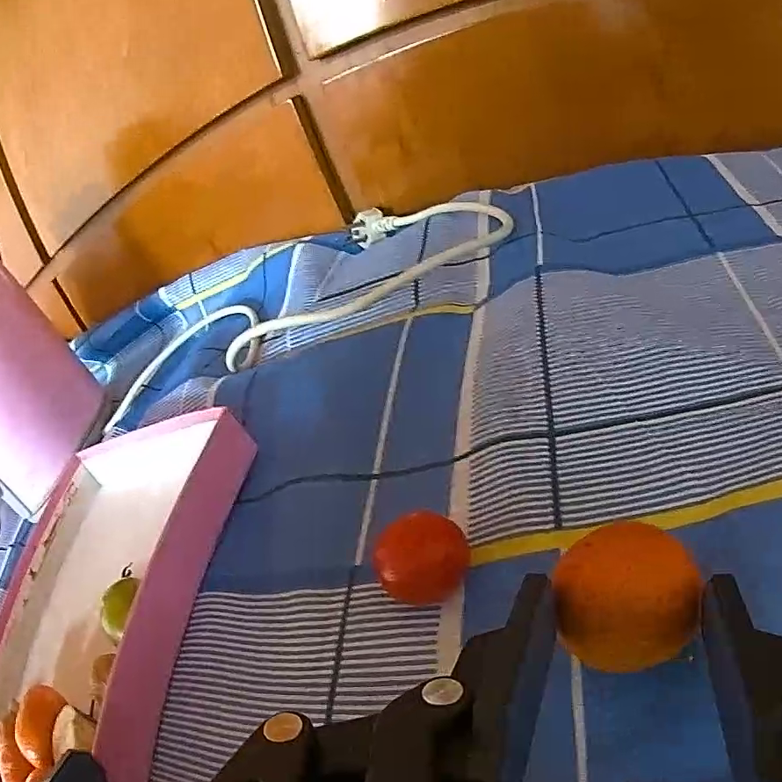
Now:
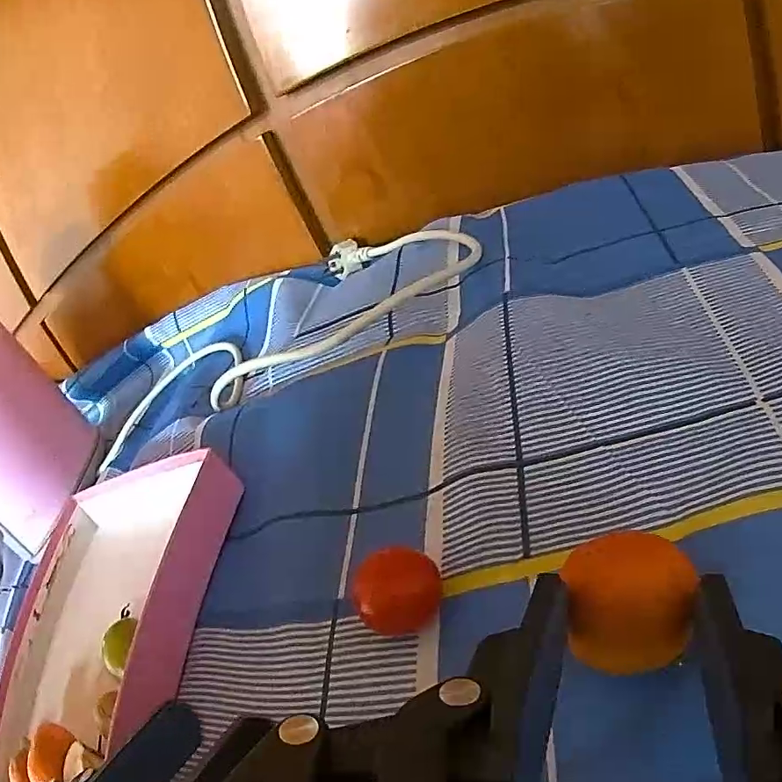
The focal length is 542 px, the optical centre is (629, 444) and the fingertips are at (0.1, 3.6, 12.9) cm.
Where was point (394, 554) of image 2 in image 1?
[418, 520]
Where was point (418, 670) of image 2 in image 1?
[439, 641]
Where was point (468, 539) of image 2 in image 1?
[497, 508]
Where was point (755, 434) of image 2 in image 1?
out of view
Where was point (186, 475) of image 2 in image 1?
[197, 436]
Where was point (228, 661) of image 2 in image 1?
[235, 626]
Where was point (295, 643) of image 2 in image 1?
[307, 610]
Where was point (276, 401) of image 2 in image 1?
[294, 365]
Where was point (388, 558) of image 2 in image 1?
[411, 523]
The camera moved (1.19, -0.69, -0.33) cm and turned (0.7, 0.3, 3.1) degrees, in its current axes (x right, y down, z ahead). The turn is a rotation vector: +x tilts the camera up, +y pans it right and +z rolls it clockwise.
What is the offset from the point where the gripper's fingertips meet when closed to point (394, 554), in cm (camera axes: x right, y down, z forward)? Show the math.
Match in image 1: (418, 520)
Lens distortion: too large to triangulate
Depth: about 16.2 cm
Right of the camera: about -7.6 cm
Down from the camera: about 3.6 cm
From the fingertips = (right, down, depth) - fingertips = (-7.6, 3.6, 16.2) - (0.1, 3.6, 12.9) = (-7.7, 0.0, 3.3) cm
Would the fingertips close on that exact spot? no
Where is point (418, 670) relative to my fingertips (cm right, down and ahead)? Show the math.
Match in image 1: (439, 641)
Lens distortion: too large to triangulate
Depth: about 15.3 cm
Right of the camera: about -6.7 cm
Down from the camera: about 7.2 cm
From the fingertips = (right, down, depth) - fingertips = (-6.7, 7.2, 15.3) - (0.1, 3.6, 12.9) = (-6.8, 3.6, 2.4) cm
Would the fingertips close on that exact spot? no
